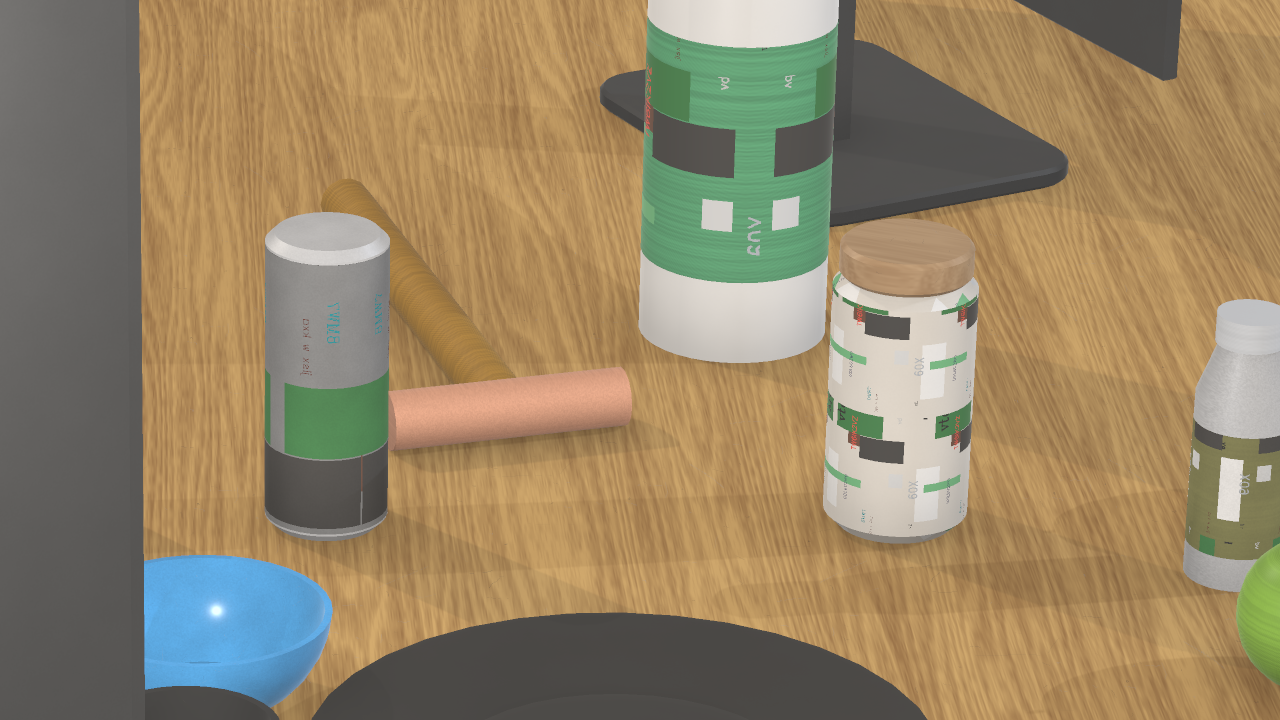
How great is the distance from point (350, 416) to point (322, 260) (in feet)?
0.238

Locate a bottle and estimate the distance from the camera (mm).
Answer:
[1235,449], 2345 mm

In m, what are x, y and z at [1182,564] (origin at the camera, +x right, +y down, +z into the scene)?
(0.233, 0.088, 2.394)

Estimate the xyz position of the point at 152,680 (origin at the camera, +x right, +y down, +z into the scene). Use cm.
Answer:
(-19.1, 12.6, 218.9)

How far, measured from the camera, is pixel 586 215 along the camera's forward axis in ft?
9.042

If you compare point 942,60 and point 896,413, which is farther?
point 942,60

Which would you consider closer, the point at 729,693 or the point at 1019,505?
the point at 729,693

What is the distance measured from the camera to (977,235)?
2.745 m

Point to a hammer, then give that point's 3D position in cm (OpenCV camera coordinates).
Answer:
(473, 362), at (-7.5, 0.1, 251.8)

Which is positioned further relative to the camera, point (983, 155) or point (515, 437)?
point (983, 155)

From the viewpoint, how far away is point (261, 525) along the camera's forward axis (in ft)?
7.893

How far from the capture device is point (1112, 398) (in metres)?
2.560

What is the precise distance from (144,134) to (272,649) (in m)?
0.633

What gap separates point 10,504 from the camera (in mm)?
1859

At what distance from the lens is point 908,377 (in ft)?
7.774

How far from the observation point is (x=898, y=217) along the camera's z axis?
108.86 inches

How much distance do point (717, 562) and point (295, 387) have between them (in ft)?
0.640

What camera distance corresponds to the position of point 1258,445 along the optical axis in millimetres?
2344

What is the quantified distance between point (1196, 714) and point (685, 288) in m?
0.419
